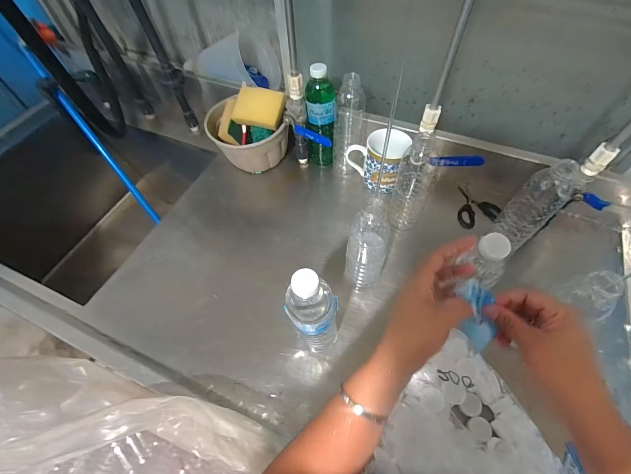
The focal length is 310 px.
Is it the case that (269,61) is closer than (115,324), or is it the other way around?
(115,324)

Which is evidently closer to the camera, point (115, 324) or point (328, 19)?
point (115, 324)

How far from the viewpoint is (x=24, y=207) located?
0.859m

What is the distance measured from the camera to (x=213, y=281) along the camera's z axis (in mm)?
591

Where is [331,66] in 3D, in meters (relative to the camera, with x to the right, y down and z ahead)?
(0.037, -0.381, 0.702)

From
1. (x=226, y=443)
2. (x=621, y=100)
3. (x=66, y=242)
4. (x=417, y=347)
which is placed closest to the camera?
(x=417, y=347)

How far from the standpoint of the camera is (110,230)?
1063 mm

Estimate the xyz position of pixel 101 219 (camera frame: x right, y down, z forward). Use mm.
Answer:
(-723, -59, 1071)

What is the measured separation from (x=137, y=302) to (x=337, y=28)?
651 mm

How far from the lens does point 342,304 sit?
542 millimetres

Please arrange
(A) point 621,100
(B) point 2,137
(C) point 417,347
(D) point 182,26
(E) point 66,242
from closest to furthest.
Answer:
(C) point 417,347
(A) point 621,100
(B) point 2,137
(D) point 182,26
(E) point 66,242

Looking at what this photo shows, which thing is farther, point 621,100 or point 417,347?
point 621,100

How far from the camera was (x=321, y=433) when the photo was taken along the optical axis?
29.1 centimetres

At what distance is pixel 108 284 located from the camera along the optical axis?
56.1cm

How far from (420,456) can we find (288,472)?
0.197m

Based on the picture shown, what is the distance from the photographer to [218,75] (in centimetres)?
75.3

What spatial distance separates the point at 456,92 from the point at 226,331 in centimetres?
64.2

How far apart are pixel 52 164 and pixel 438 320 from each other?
3.551ft

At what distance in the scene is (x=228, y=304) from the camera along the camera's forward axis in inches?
22.64

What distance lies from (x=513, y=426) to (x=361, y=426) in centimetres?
26.5

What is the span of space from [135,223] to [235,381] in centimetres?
86.5

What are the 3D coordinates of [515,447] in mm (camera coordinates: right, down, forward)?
(254, 267, 392)

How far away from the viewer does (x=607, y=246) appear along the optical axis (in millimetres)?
601
